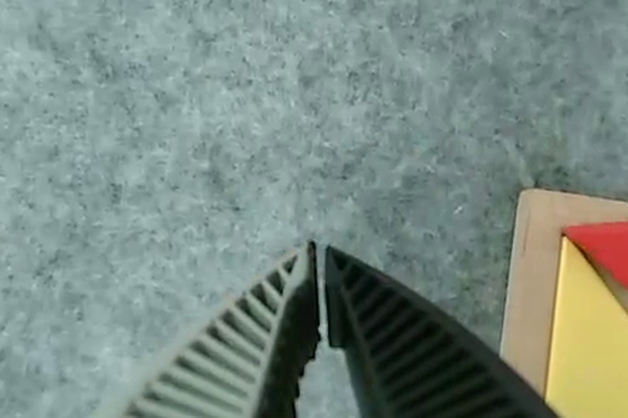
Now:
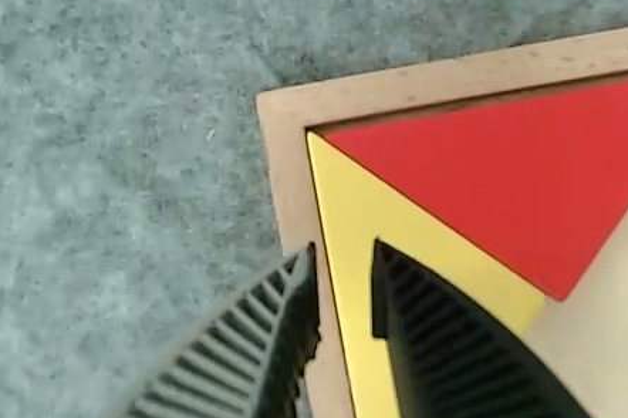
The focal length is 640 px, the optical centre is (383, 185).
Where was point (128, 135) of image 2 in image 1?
[388, 188]
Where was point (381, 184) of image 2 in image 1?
[609, 305]
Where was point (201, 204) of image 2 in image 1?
[432, 268]
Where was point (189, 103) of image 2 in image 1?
[450, 177]
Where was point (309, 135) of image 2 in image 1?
[557, 241]
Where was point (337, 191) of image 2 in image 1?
[569, 298]
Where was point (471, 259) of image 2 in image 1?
out of view
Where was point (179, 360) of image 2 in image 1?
on the gripper
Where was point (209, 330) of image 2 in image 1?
on the gripper
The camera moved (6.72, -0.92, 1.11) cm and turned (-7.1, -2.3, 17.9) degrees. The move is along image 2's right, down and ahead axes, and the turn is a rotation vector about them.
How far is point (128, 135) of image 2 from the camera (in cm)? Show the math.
In image 1: (388, 188)
Lens distortion: small
Without the rotation = (388, 188) rotated by (7.1, 2.3, -17.9) degrees = (402, 104)
Parallax in x = 402 − 128 = 274 px
Pixels from centre = 402 − 383 = 19 px
Depth = (focal length × move right − pixels from centre × move ahead) / parallax = (640 × 6.72 − 19 × 1.11) / 274 = (4300.8 − 21.09) / 274 = 4279.71 / 274 = 15.6 cm
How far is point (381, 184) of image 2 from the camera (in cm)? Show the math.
In image 1: (609, 305)
Lens distortion: small
Without the rotation = (609, 305) rotated by (7.1, 2.3, -17.9) degrees = (650, 148)
Parallax in x = 650 − 381 = 269 px
Pixels from centre = 650 − 383 = 267 px
Depth = (focal length × move right − pixels from centre × move ahead) / parallax = (640 × 6.72 − 267 × 1.11) / 269 = (4300.8 − 296.37) / 269 = 4004.43 / 269 = 14.9 cm
